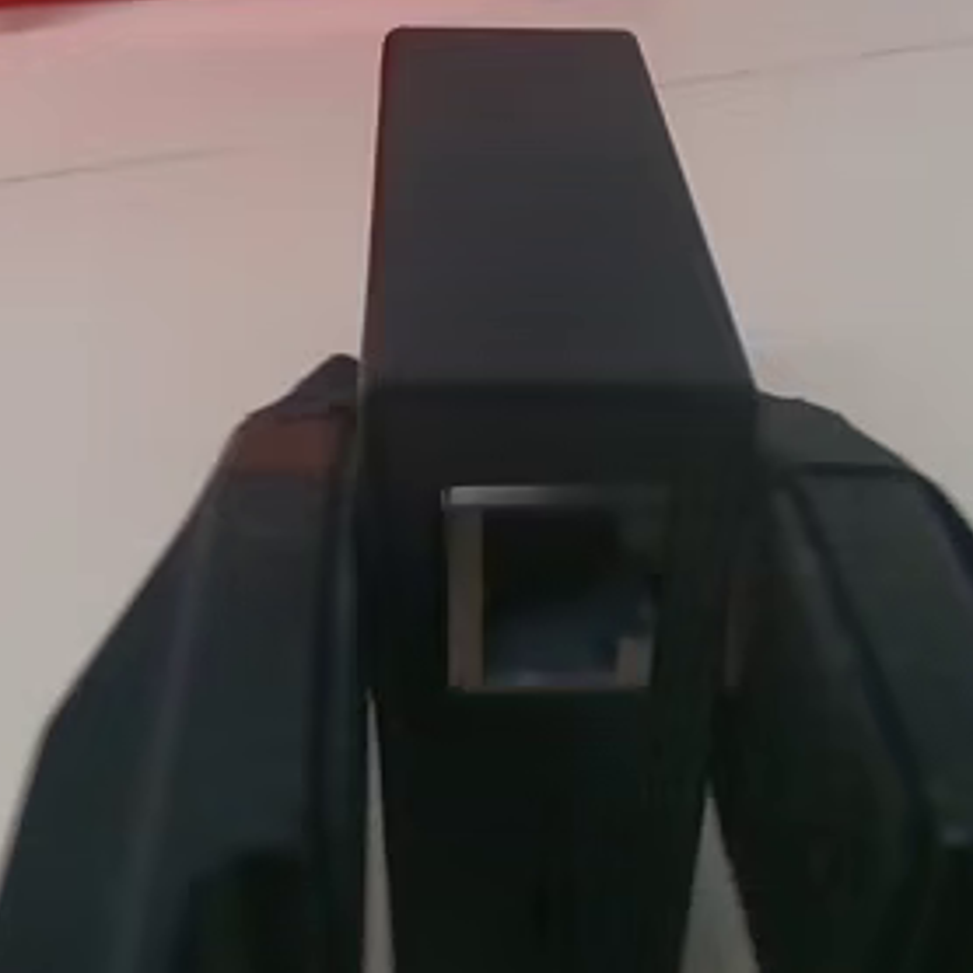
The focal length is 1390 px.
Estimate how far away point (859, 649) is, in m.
0.063
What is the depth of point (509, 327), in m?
0.074
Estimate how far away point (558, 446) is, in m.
0.071
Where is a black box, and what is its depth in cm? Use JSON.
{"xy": [547, 474], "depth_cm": 7.2}
